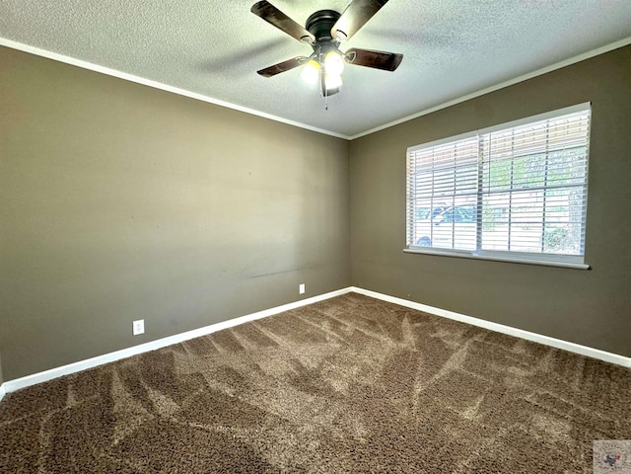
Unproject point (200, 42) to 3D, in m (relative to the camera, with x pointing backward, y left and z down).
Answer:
(-1.86, 0.84, -1.41)

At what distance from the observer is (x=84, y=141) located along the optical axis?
82.0 inches

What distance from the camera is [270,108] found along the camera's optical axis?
2969mm

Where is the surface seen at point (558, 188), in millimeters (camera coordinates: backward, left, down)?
(-2268, -2162, -434)

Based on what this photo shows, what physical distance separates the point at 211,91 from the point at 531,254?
354 cm

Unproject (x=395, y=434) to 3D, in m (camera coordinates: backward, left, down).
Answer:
(-1.44, -0.45, 1.11)

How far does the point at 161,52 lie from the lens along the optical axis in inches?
77.2

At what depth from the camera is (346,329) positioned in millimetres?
2811

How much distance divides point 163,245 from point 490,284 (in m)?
3.39

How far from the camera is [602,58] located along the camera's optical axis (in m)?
2.03

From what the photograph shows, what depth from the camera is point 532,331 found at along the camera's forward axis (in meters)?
2.46

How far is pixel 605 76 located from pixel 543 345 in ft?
7.58

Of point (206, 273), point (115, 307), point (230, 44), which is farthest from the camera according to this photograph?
point (206, 273)

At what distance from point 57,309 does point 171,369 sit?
3.27 ft

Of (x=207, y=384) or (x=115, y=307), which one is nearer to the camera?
(x=207, y=384)

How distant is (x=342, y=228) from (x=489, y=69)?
8.29 ft

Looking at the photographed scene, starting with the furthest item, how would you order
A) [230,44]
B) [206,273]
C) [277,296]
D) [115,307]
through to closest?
[277,296] → [206,273] → [115,307] → [230,44]

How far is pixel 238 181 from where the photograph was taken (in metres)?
2.95

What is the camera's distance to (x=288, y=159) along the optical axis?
339cm

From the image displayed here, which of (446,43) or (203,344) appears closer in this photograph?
(446,43)

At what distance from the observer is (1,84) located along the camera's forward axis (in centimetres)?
180

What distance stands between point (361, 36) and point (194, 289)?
2691 mm

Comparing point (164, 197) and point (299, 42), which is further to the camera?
point (164, 197)
